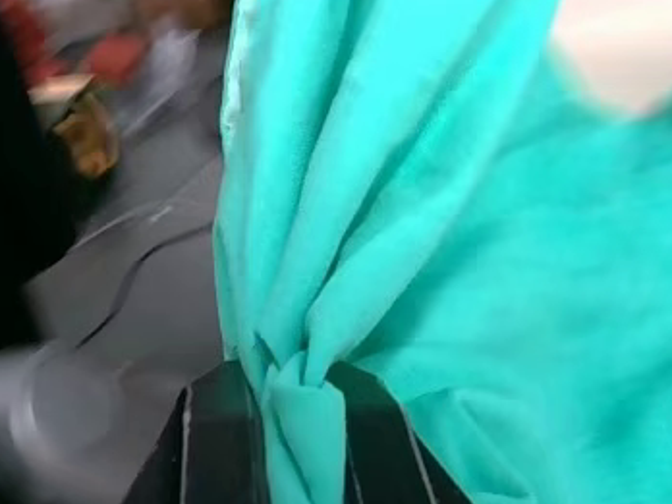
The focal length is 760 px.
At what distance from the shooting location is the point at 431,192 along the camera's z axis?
99mm

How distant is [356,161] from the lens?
0.091 metres

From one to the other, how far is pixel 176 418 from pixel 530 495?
5.1cm

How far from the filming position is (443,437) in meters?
0.100

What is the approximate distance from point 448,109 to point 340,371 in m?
0.043

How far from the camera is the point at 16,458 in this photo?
37.4 centimetres

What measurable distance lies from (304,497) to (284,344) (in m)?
0.018

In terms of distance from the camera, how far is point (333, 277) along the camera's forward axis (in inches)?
3.46

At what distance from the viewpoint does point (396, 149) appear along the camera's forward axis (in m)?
0.098

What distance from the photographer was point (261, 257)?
0.284ft

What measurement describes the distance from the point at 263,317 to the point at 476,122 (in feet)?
0.138

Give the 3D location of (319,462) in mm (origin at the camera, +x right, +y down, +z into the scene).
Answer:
(-2, 20, 72)

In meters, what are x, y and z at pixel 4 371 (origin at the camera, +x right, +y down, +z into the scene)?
(-0.179, 0.065, 0.384)

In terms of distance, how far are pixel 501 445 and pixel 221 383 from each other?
4.4 centimetres

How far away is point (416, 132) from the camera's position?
0.333 feet

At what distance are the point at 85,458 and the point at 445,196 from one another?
0.372 metres

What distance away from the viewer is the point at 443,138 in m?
0.104

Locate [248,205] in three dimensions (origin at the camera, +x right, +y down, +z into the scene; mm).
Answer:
(-10, -5, 89)
